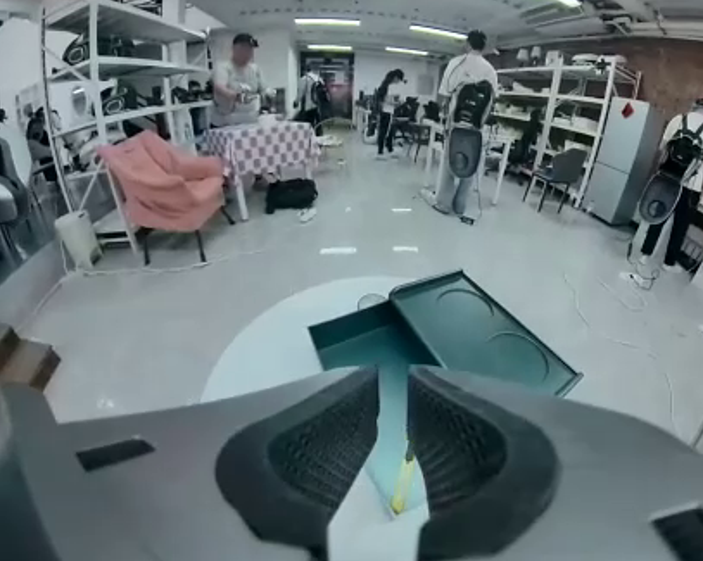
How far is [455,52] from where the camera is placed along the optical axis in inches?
164.55

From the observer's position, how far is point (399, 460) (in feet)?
0.876

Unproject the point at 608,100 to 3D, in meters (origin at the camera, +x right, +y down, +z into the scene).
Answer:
(3.105, -2.119, 1.773)

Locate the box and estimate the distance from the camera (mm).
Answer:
(370, 340), 409 mm

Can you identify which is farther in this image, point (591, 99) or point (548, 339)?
point (591, 99)

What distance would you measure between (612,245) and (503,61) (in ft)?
14.633

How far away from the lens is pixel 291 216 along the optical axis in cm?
248.6

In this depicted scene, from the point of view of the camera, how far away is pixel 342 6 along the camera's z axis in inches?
135.63

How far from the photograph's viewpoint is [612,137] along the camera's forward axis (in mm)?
1923

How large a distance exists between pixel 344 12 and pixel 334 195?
452.3 centimetres

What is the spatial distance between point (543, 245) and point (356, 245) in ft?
5.588

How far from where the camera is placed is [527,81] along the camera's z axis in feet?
11.481

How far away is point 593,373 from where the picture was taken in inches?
39.15

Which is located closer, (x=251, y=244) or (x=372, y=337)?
(x=372, y=337)

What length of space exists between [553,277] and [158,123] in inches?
279.82

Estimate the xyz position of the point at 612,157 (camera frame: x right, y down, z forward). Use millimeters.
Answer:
(3168, -1414, 2009)

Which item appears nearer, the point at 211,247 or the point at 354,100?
the point at 211,247

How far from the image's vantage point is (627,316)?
1.224 m
